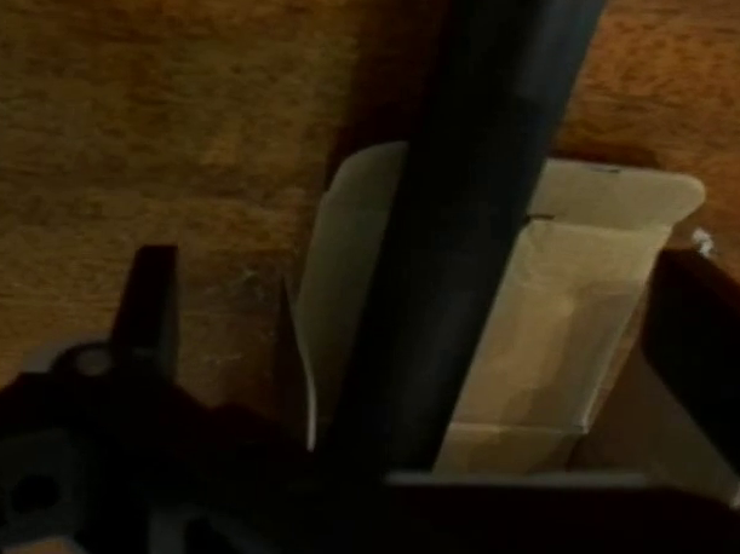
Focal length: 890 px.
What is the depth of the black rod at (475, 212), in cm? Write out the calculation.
Real size: about 2.4 cm
Edge pixels: (398, 184), (520, 229)
Apparent size = sqrt((520 - 398)^2 + (229 - 184)^2) = 130 px
Distance from the camera = focal length * real size / apparent size = 890 * 2.4 / 130 = 16.4 cm
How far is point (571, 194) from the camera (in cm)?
19.6
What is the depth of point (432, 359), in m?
0.181
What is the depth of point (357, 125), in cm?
19.0
